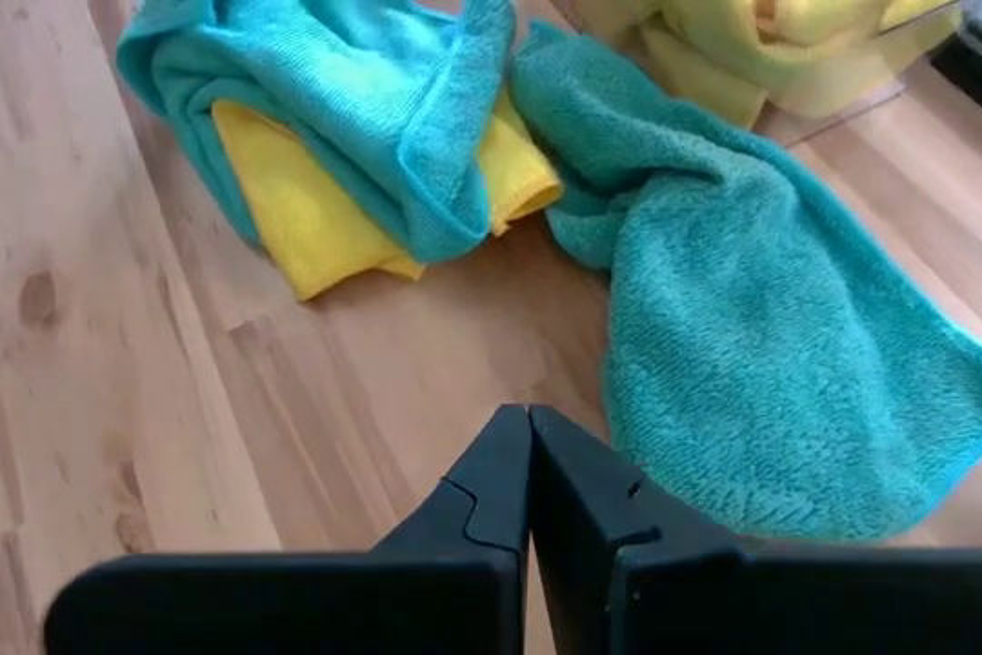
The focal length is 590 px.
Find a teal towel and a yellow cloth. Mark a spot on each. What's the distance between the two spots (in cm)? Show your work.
Teal towel: at (811, 406), depth ≈ 21.8 cm
Yellow cloth: at (795, 53), depth ≈ 23.1 cm
Offset across the image ≈ 13.8 cm
Depth offset = 23.1 − 21.8 = 1.3 cm
Straight-line distance = √(offset across the image² + depth offset²) = √(13.8² + 1.3²) = 13.9 cm
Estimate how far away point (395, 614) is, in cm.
3.5
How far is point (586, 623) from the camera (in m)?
0.071
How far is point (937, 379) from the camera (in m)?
0.245
